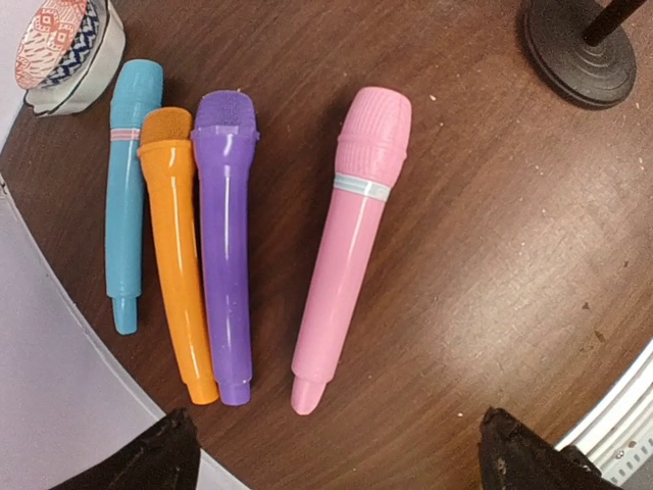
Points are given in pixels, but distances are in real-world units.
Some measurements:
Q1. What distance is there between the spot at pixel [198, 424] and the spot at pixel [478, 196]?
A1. 31.1 centimeters.

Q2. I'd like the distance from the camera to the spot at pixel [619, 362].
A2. 22.1 centimeters.

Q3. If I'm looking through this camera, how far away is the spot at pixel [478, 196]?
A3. 23.1 centimeters.

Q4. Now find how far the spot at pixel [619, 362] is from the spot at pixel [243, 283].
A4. 32.6 centimeters.

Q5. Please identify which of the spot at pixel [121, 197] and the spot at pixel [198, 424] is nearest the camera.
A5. The spot at pixel [121, 197].

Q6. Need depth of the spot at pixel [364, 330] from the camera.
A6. 25.1 centimeters.

